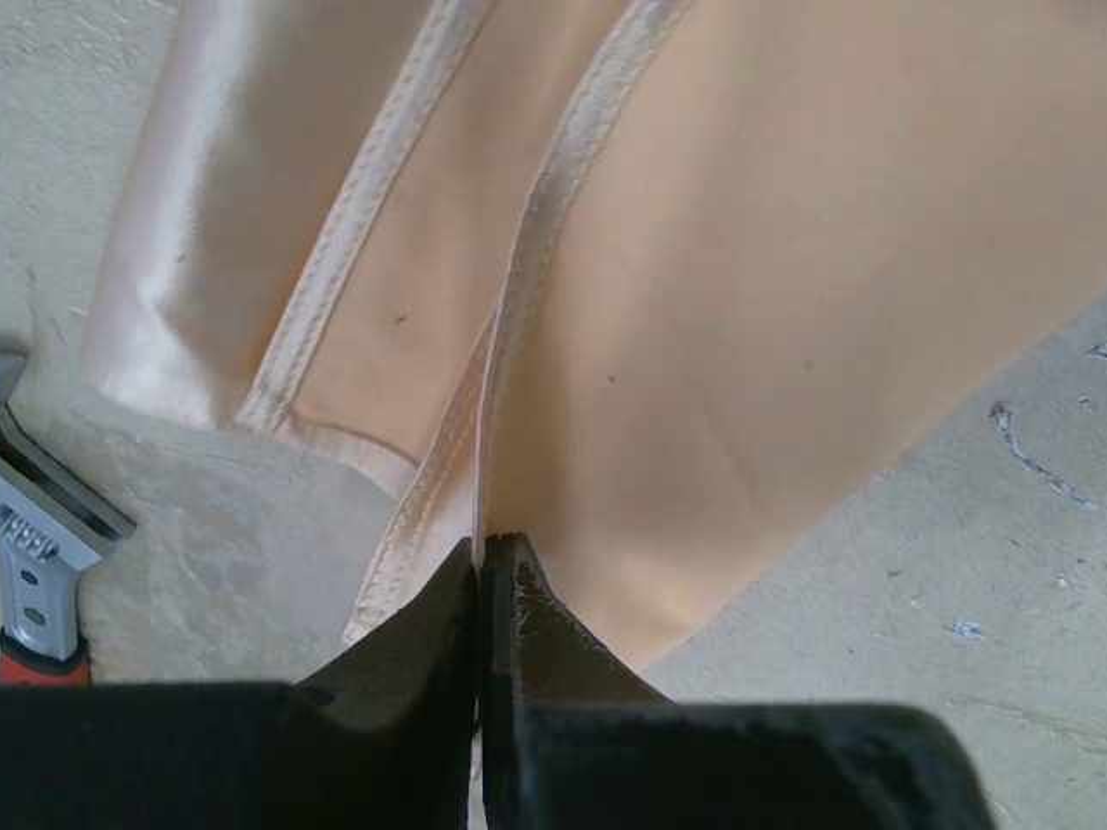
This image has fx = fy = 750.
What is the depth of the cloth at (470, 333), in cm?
14.3
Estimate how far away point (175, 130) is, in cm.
13.2
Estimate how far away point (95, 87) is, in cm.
15.3
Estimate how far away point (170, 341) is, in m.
0.147
